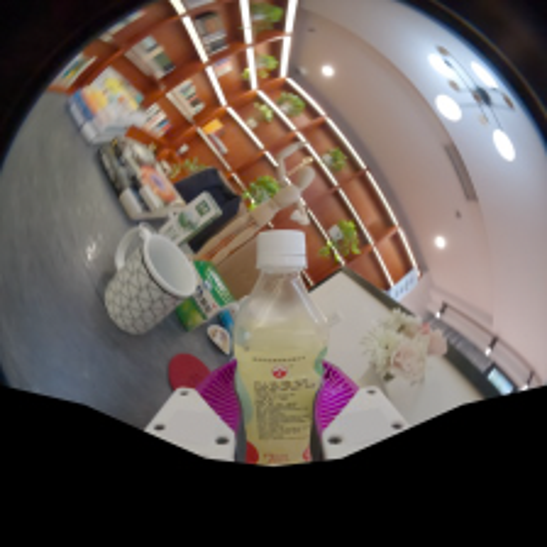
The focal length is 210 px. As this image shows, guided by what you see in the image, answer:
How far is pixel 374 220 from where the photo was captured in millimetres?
2435

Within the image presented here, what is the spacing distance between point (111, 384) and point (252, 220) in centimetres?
35.4

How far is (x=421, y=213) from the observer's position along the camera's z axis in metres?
1.955

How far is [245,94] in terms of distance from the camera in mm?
1855

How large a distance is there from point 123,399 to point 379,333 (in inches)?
16.66

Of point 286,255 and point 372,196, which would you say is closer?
point 286,255

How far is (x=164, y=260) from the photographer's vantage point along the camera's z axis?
23.4 centimetres

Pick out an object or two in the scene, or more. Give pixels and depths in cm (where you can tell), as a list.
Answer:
- table [62, 245]
- bottle [282, 343]: 10.2 cm
- white mug [147, 274]: 17.2 cm

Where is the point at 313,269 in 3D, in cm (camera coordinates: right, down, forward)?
(47.2, -3.0, 256.3)

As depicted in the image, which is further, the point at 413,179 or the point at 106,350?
the point at 413,179

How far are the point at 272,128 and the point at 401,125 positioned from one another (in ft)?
4.914

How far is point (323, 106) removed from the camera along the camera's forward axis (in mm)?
1932

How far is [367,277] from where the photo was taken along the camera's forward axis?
2.596m

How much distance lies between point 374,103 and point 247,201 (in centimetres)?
173.9

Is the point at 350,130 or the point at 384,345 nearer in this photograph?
the point at 384,345

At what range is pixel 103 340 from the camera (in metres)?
0.157

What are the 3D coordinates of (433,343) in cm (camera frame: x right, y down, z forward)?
(35.9, 16.0, 36.1)

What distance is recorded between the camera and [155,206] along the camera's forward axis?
1.169 feet
